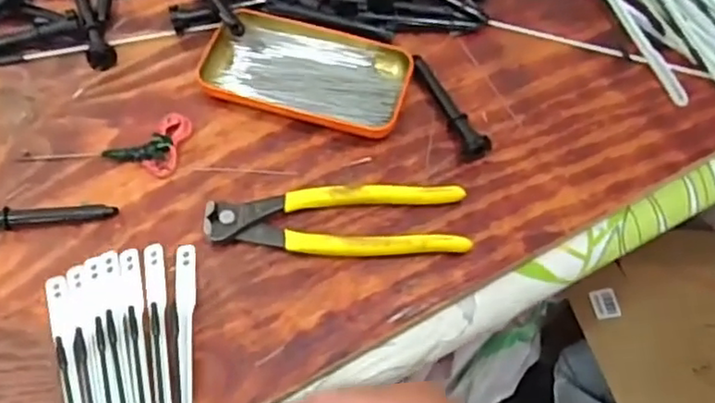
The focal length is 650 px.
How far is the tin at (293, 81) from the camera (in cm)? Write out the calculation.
Edges: (207, 44), (405, 97)
Real size across the view ≈ 14.5 cm
Apparent size = sqrt((405 - 207)^2 + (97 - 44)^2) = 205 px
Distance from the camera = focal length * real size / apparent size = 650 * 14.5 / 205 = 46.0 cm
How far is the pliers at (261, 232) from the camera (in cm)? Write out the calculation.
Edges: (206, 239), (468, 239)
Real size across the view ≈ 16.7 cm
Apparent size = 468 - 206 = 262 px
Distance from the camera = focal length * real size / apparent size = 650 * 16.7 / 262 = 41.4 cm
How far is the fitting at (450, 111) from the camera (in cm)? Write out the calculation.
Edges: (419, 55), (478, 158)
Real size across the view ≈ 8.4 cm
Apparent size = sqrt((478 - 419)^2 + (158 - 55)^2) = 119 px
Distance from the camera = focal length * real size / apparent size = 650 * 8.4 / 119 = 45.9 cm
